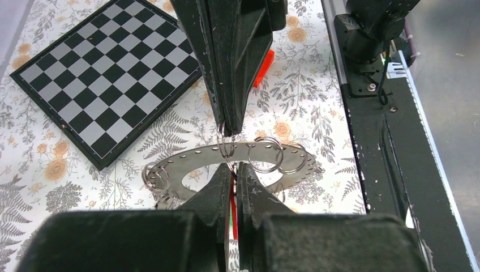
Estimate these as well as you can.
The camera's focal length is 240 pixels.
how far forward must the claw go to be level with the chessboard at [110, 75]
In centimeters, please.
32.1
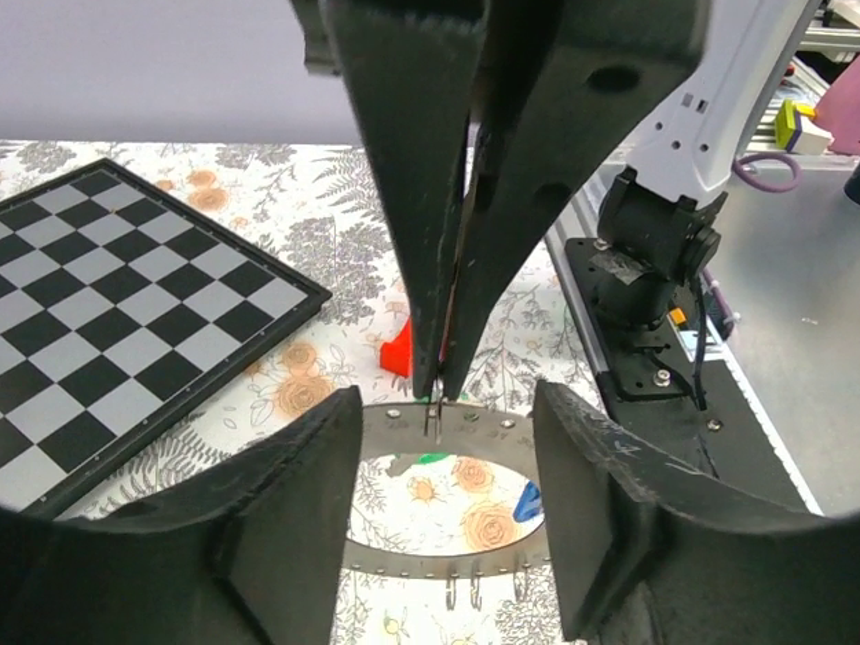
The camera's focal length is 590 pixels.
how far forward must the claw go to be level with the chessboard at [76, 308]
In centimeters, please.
22.4
